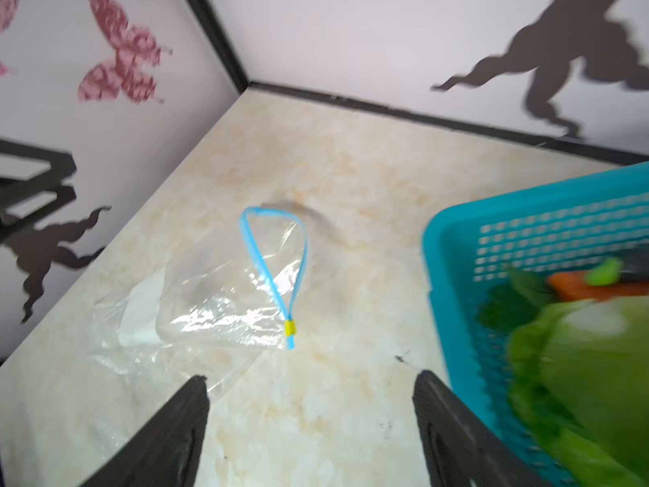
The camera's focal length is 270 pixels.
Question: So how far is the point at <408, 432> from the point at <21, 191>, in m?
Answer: 0.365m.

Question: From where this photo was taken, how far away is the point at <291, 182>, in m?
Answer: 0.440m.

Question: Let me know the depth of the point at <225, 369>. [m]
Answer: 0.332m.

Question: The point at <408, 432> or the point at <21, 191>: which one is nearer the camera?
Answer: The point at <21, 191>.

